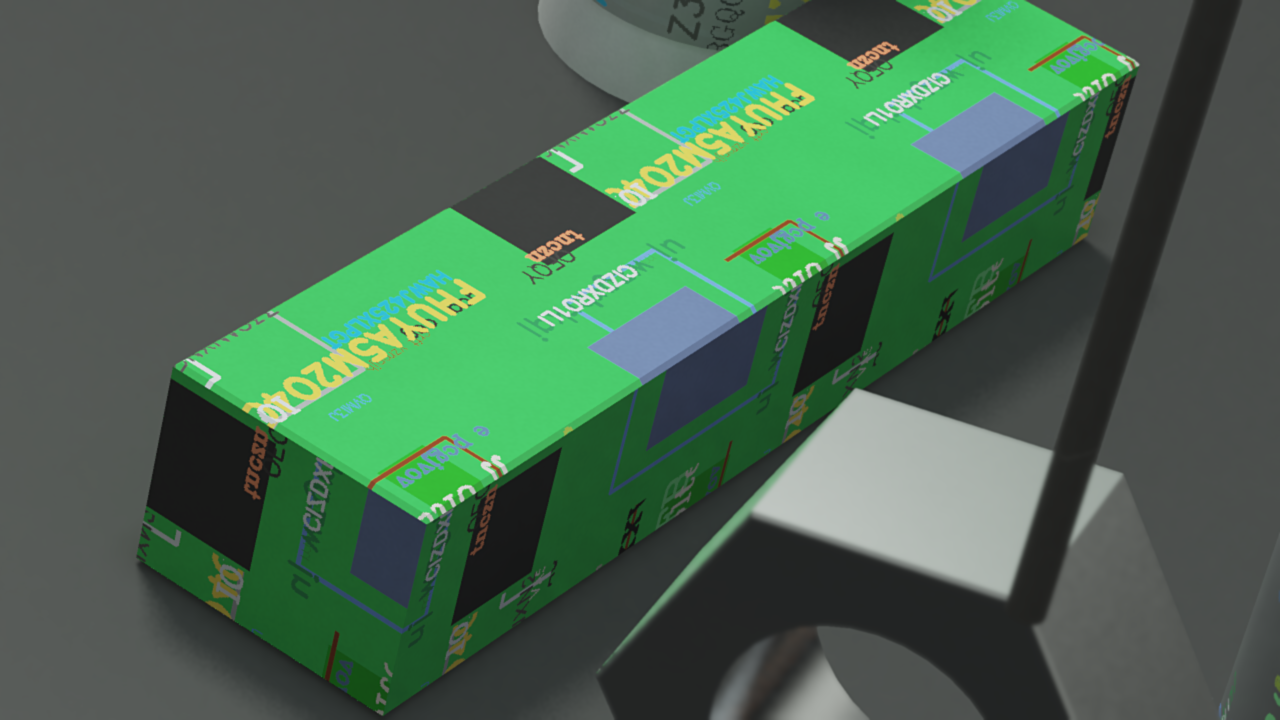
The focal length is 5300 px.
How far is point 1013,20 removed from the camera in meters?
0.903

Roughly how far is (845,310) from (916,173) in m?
0.027

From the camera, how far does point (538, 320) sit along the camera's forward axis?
80.0 centimetres

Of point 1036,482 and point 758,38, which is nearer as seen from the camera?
point 1036,482

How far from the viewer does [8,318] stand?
0.837 m

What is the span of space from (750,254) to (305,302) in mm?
76

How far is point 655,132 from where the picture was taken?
2.789ft

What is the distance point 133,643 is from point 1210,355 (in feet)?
0.704

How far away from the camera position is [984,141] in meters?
0.869

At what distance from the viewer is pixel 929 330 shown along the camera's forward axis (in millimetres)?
880

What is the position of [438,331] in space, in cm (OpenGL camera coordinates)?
(-3.0, 0.4, -79.2)

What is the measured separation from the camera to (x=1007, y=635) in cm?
38.9

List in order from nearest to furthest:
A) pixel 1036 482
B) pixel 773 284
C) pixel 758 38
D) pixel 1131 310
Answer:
pixel 1131 310, pixel 1036 482, pixel 773 284, pixel 758 38

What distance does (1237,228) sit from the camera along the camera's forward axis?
3.067 feet

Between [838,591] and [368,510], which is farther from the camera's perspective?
[368,510]

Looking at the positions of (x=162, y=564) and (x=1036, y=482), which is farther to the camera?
(x=162, y=564)

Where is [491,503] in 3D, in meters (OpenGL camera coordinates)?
(-0.022, -0.021, -0.769)

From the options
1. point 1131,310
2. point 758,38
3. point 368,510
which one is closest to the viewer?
point 1131,310

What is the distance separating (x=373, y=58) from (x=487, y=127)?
26mm

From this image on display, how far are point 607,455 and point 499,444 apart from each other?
0.092ft

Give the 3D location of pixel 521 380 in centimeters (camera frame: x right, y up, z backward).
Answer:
(-1.8, -0.3, -78.6)

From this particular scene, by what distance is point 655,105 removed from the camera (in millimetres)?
857

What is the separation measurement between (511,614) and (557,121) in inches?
5.75
